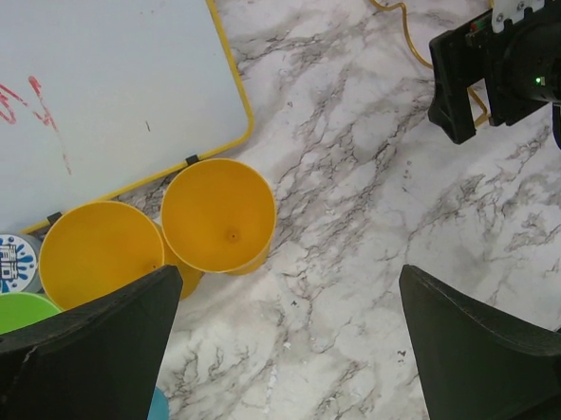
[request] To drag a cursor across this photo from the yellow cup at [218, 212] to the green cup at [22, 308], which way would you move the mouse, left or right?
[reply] left
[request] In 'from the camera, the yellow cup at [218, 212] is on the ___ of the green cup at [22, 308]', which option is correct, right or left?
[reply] right
